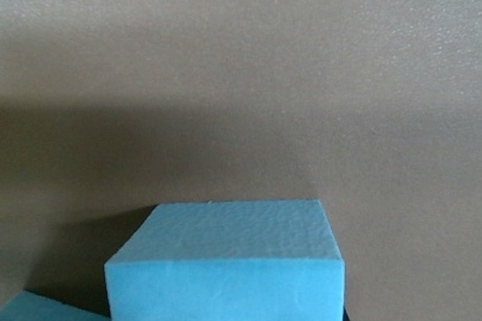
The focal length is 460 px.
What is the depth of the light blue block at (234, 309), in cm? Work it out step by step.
Actual size ≈ 5.5 cm
Edges: (111, 309), (342, 309)
Apparent size = 342 - 111 = 231 px
Distance = focal length · actual size / apparent size = 460 · 5.5 / 231 = 11.0 cm
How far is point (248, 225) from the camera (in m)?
0.133
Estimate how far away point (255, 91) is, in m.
0.162
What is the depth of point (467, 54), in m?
0.162
